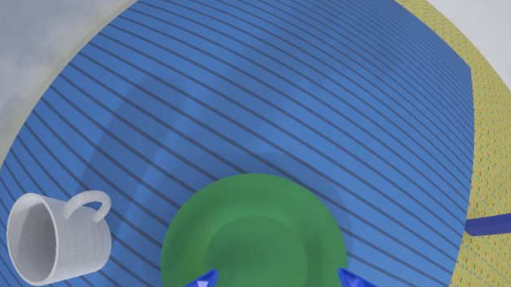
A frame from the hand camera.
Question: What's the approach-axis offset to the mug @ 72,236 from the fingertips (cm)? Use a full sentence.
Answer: Depth-wise, along the approach, the mug @ 72,236 lies in front of the fingers by 1.4 cm.

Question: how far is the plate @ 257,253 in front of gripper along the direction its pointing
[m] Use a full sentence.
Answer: To be level with the plate @ 257,253, the gripper must still advance 0.111 m.

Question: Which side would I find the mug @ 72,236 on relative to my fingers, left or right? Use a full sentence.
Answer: The lateral correction needed for the mug @ 72,236 is to the left.

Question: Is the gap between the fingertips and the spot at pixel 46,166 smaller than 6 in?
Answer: no

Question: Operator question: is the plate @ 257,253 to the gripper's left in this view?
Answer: yes

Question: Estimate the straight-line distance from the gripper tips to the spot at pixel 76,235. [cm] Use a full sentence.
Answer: The spot at pixel 76,235 sits 17.9 cm from the gripper's fingertips.

